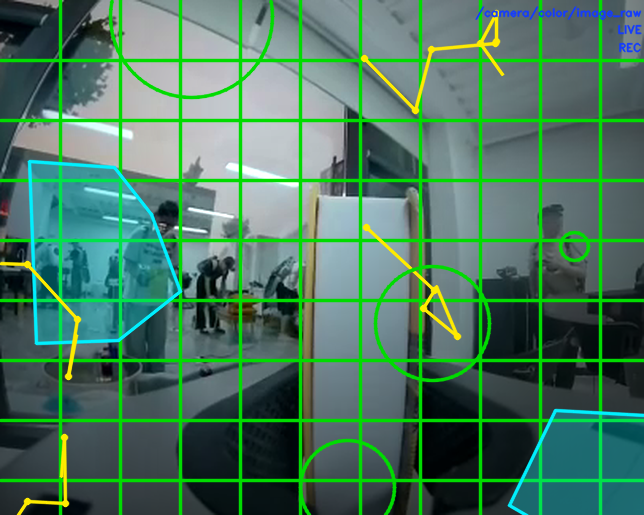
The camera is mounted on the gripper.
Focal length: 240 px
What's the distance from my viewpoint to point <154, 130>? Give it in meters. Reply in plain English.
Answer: It's about 0.84 m away.
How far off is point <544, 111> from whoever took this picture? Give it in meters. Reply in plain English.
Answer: Roughly 1.82 m.
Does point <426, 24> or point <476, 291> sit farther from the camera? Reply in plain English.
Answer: Point <476, 291> sits farther back.
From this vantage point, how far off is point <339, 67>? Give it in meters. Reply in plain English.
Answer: About 1.30 m from the camera.
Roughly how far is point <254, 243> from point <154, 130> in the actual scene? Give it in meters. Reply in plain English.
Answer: Just about 0.67 m.
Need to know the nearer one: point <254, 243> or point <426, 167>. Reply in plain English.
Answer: The closer one is point <254, 243>.
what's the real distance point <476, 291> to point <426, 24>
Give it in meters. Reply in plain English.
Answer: Around 2.45 m.
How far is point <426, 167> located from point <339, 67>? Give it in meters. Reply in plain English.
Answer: Roughly 1.23 m.
